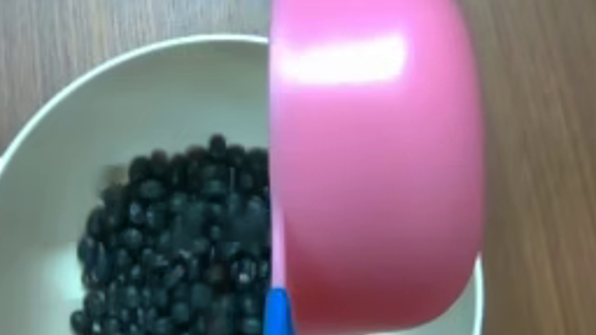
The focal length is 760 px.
larger camera distance the spot at pixel x=569, y=96 or the spot at pixel x=91, y=247:
the spot at pixel x=569, y=96
the spot at pixel x=38, y=70 z-depth:
35.7cm
Distance (the spot at pixel x=38, y=70, the spot at pixel x=585, y=317):
28.7cm
range the spot at pixel x=534, y=182 to the spot at pixel x=133, y=22:
21.3cm
